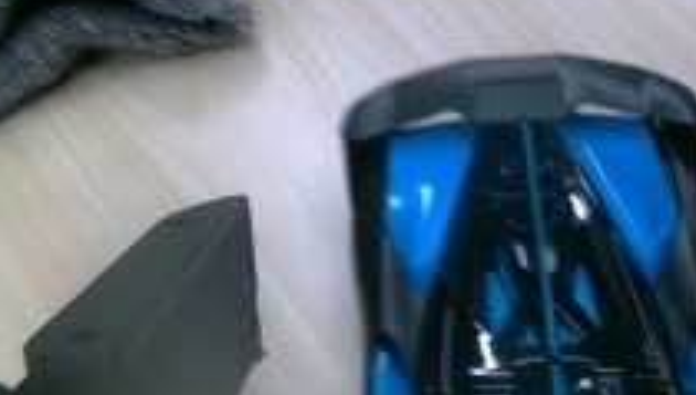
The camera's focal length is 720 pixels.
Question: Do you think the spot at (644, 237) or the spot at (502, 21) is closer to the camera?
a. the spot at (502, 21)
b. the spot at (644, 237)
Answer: b

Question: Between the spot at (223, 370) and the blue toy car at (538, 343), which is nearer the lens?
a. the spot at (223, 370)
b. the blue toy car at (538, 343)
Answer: a

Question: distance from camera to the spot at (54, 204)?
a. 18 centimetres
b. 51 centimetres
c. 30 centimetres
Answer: a

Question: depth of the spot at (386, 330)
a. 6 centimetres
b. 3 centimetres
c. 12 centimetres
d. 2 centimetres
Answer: c

